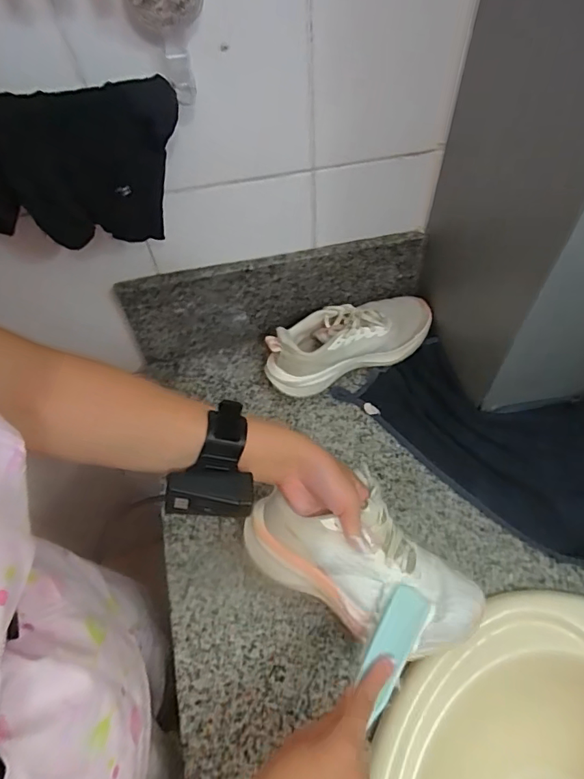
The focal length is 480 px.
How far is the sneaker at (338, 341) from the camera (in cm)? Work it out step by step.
Edge pixels: (264, 372), (430, 309)
Real size across the view ≈ 24.7 cm
Size in pixels = √((430 - 264)² + (372 - 309)²) = 178 px
Distance from the camera = focal length · real size / size in pixels = 480 · 24.7 / 178 = 66.6 cm
